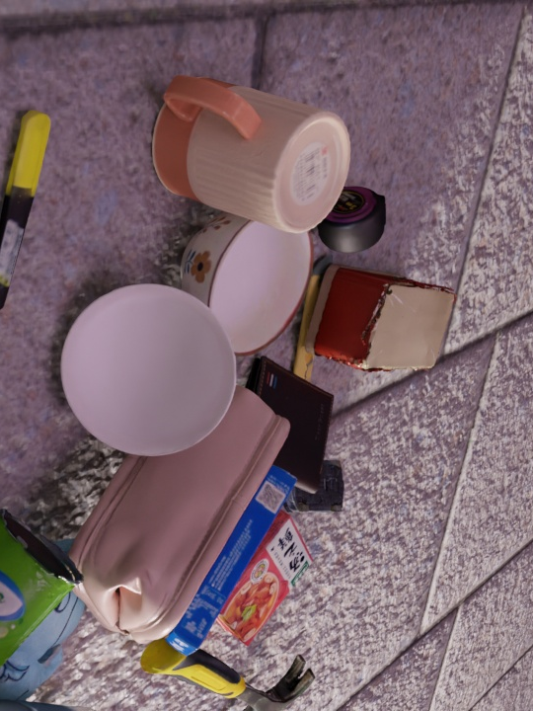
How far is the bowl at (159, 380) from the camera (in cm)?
63.2
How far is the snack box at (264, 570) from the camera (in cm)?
90.0
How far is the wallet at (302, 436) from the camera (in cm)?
81.7
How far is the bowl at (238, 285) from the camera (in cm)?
67.2
